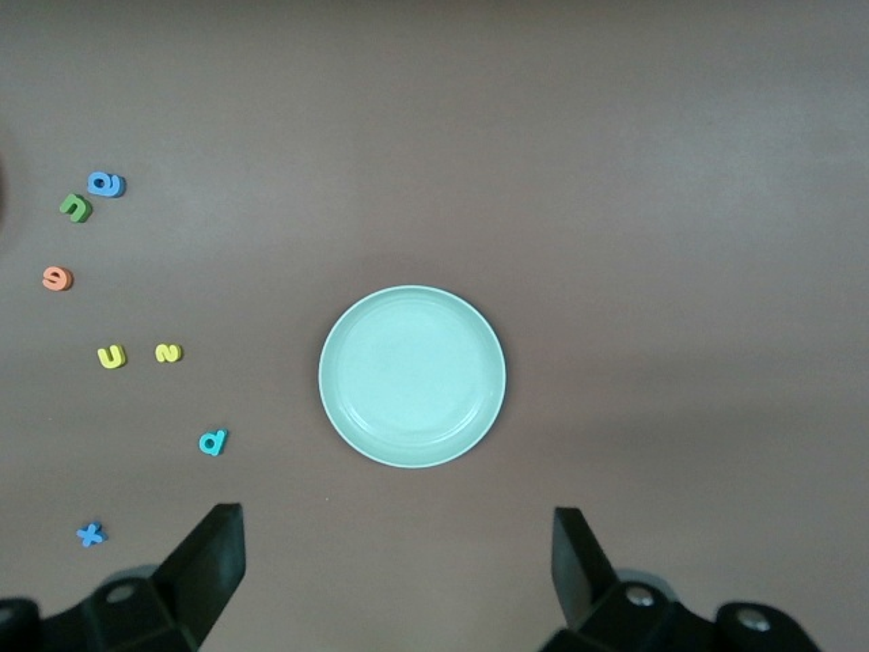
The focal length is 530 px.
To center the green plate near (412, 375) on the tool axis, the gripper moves 14 mm left and 40 mm down.
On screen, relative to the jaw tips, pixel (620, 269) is higher.
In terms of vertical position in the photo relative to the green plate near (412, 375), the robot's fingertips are further down.
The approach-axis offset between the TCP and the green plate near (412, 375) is 411 mm.
